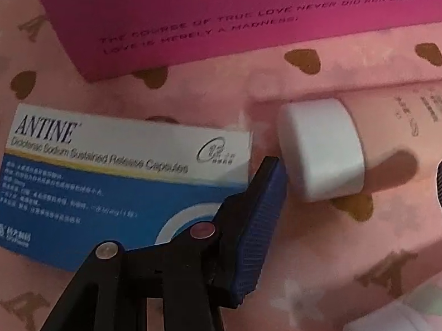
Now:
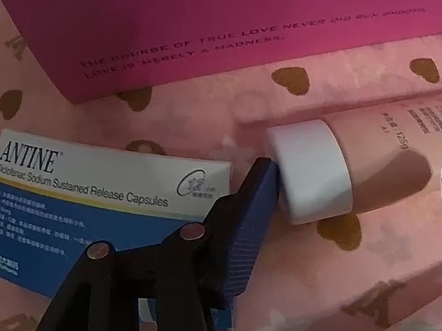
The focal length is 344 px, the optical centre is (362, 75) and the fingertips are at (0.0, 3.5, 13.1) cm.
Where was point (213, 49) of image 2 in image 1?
[230, 28]
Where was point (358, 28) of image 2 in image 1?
[367, 11]
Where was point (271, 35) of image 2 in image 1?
[286, 16]
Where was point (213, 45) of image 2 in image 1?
[230, 25]
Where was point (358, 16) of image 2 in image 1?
[366, 0]
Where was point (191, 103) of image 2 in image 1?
[206, 81]
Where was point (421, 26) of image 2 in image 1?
[426, 13]
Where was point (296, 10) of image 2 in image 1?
out of view
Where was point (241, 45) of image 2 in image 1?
[257, 26]
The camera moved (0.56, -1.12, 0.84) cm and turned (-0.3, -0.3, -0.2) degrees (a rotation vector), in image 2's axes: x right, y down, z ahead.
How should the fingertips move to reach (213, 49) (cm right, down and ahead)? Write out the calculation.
In image 1: (230, 28)
Lens distortion: large, but it mostly cancels out here
Corrected for the turn = (230, 28) rotated by (0.3, 0.3, 0.2) degrees = (232, 26)
Parallax in y = 26 - 49 = -23 px
Pixels from centre = 26 - 75 = -49 px
Depth = (focal length · move down - pixels from centre · move ahead) / parallax = (344 · (-1.12) - (-49) · 0.84) / (-23) = (-385.28 - (-41.16)) / (-23) = -344.12 / (-23) = 15.0 cm
Right of the camera ≈ -6.9 cm
Down from the camera ≈ -1.2 cm
From the fingertips = (right, down, depth) - fingertips = (-6.9, -1.2, 15.0) - (0.0, 3.5, 13.1) = (-6.9, -4.7, 1.9) cm
Between the fingers? no
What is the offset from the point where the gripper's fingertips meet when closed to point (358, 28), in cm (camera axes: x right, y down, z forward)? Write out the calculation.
In image 1: (367, 11)
Lens distortion: small
Corrected for the turn = (367, 11) rotated by (0.3, 0.3, 0.2) degrees = (369, 9)
Parallax in y = 9 - 28 = -19 px
Pixels from centre = 9 - 75 = -66 px
Depth = (focal length · move down - pixels from centre · move ahead) / parallax = (344 · (-1.12) - (-66) · 0.84) / (-19) = (-385.28 - (-55.44)) / (-19) = -329.84 / (-19) = 17.4 cm
Right of the camera = (x - centre x) · depth / focal length = (358 - 362) · 17.4 / 344 = -0.2 cm
Down from the camera = (y - centre y) · depth / focal length = (28 - 75) · 17.4 / 344 = -2.4 cm
From the fingertips = (right, down, depth) - fingertips = (-0.2, -2.4, 17.4) - (0.0, 3.5, 13.1) = (-0.2, -5.9, 4.3) cm
Between the fingers? no
